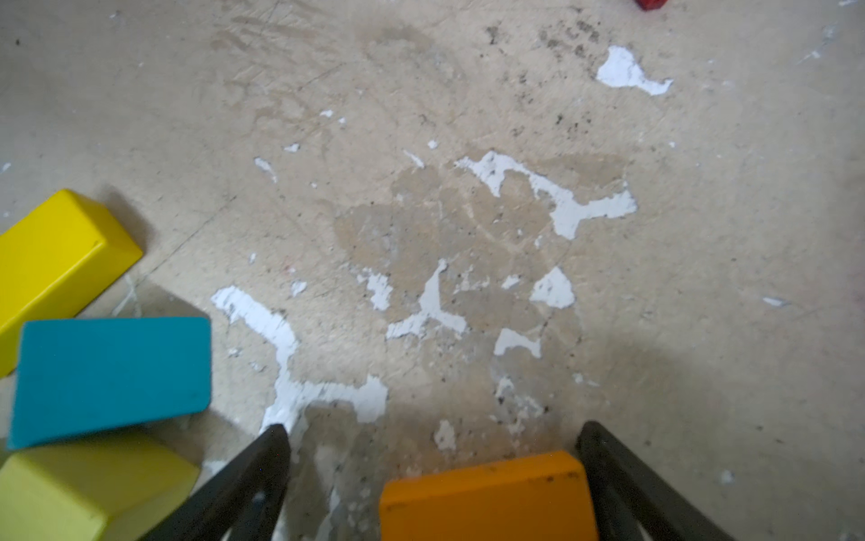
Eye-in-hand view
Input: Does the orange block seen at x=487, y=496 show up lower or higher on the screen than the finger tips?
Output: In the image, the orange block seen at x=487, y=496 appears lower than the finger tips.
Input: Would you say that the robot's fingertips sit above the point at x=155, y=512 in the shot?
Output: Yes.
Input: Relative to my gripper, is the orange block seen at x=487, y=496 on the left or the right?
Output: The orange block seen at x=487, y=496? right.
